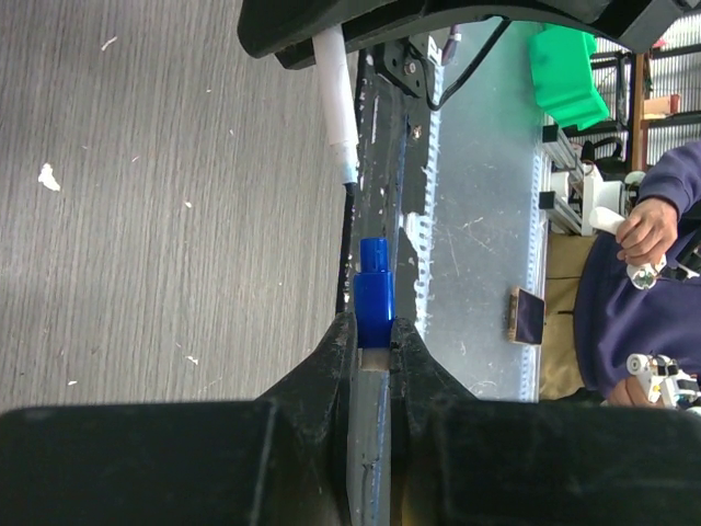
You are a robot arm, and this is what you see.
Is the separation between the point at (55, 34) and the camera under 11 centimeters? no
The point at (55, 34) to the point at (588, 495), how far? about 23.4 centimeters
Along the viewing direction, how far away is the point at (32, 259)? about 18.7 centimeters
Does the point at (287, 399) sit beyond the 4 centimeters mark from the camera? yes
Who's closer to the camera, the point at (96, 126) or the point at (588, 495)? the point at (588, 495)
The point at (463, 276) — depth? about 52.2 centimeters
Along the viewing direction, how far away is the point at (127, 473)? about 3.2 centimeters
